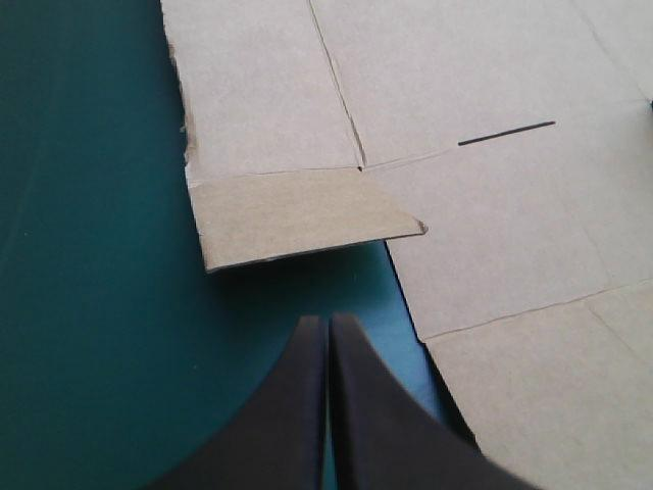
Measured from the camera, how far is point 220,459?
64 millimetres

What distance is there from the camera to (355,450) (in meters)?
0.067

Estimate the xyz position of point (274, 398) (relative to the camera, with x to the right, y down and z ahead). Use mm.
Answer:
(-8, 29, 81)

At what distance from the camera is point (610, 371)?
238 millimetres

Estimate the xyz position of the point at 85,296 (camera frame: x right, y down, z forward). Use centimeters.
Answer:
(-12.0, 3.9, 25.8)

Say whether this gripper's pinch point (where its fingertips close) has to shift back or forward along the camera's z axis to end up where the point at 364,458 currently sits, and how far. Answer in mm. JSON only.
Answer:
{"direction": "back", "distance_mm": 56}

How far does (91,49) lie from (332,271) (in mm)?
220

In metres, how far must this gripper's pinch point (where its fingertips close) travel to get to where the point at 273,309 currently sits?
0.136

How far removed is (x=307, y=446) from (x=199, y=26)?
1.074 feet

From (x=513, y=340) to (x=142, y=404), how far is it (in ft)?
0.582

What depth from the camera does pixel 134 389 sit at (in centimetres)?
23.7

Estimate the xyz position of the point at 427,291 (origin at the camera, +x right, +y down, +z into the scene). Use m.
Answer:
(0.053, 0.036, 0.256)

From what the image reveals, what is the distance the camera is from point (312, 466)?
63mm

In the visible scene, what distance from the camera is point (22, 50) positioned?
1.094 ft

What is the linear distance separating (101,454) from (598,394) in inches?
8.87

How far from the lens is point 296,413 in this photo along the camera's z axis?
0.077 meters

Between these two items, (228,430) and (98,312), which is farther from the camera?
(98,312)

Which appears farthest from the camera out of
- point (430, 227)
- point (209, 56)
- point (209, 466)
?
point (209, 56)

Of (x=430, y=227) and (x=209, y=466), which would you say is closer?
(x=209, y=466)

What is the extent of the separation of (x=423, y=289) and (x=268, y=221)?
0.286 ft

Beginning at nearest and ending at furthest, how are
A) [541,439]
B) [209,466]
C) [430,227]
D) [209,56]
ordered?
[209,466]
[541,439]
[430,227]
[209,56]

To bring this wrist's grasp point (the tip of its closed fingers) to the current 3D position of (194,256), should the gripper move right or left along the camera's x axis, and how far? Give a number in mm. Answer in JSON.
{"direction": "left", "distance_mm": 69}

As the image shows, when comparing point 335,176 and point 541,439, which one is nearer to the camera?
point 541,439

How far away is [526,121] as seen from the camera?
11.88 inches

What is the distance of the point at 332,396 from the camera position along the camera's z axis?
10.1cm

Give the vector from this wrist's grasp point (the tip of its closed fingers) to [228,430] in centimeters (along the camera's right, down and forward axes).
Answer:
(-1.5, -0.2, -4.8)

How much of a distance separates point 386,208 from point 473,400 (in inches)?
3.83
